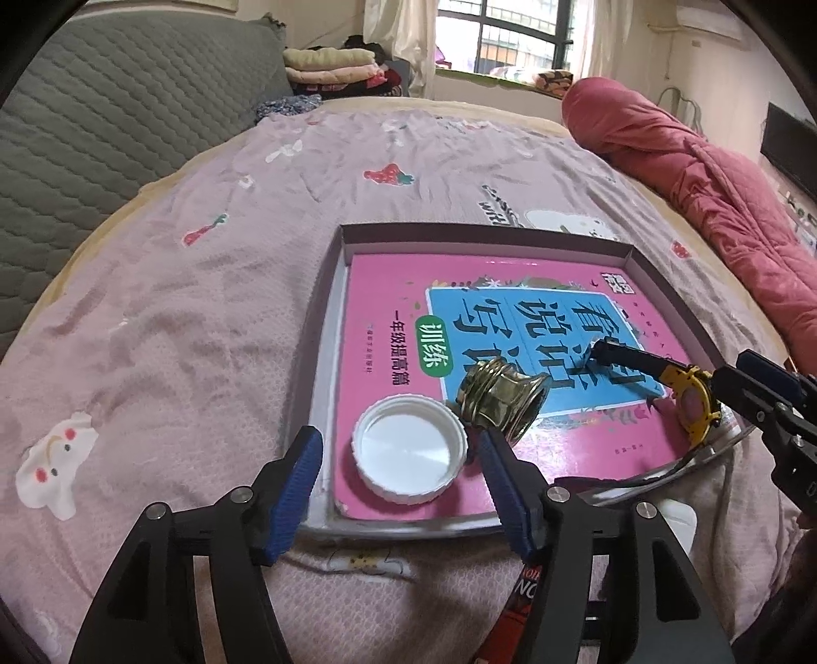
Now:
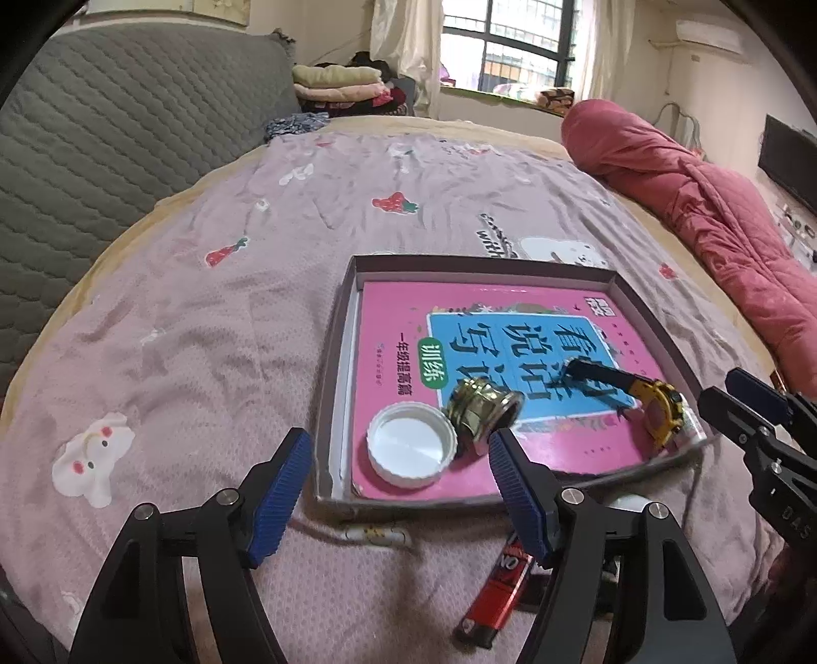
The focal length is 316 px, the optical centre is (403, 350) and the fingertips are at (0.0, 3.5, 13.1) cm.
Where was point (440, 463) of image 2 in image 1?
[447, 471]
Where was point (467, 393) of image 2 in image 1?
[485, 378]
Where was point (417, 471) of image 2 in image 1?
[417, 483]
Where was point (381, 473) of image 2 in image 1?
[372, 486]
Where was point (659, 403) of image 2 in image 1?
[695, 392]
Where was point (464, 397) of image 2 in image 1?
[481, 382]
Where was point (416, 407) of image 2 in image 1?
[414, 401]
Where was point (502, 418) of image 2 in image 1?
[530, 407]
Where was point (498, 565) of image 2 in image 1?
[516, 593]
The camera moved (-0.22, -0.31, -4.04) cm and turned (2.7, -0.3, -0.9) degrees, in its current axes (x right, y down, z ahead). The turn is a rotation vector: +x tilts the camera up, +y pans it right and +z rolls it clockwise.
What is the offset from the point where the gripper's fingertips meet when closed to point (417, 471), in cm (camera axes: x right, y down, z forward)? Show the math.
In image 1: (417, 483)
Lens distortion: small
Corrected for the turn = (417, 483) rotated by (-2.7, 0.3, 0.9) degrees = (417, 501)
Parallax in y = 501 - 471 = 30 px
Pixels from centre = 501 - 350 = 151 px
Depth = (focal length * move down - pixels from centre * move ahead) / parallax = (316 * (-0.31) - 151 * (-4.04)) / 30 = (-97.96 - (-610.04)) / 30 = 512.08 / 30 = 17.1 cm
Right of the camera ≈ 0.8 cm
Down from the camera ≈ 6.9 cm
From the fingertips = (right, down, depth) - fingertips = (0.8, 6.9, 17.1) - (0.0, 3.5, 13.1) = (0.8, 3.4, 4.0) cm
Would closing now pinch that exact spot? no
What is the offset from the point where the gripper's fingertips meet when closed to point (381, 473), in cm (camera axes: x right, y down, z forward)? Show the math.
In image 1: (372, 486)
Lens distortion: small
Corrected for the turn = (372, 486) rotated by (-2.7, 0.3, 0.9) degrees = (371, 503)
Parallax in y = 503 - 473 = 30 px
Pixels from centre = 503 - 350 = 153 px
Depth = (focal length * move down - pixels from centre * move ahead) / parallax = (316 * (-0.31) - 153 * (-4.04)) / 30 = (-97.96 - (-618.12)) / 30 = 520.16 / 30 = 17.3 cm
Right of the camera ≈ -1.2 cm
Down from the camera ≈ 7.1 cm
From the fingertips = (right, down, depth) - fingertips = (-1.2, 7.1, 17.3) - (0.0, 3.5, 13.1) = (-1.2, 3.6, 4.2) cm
Would closing now pinch that exact spot? no
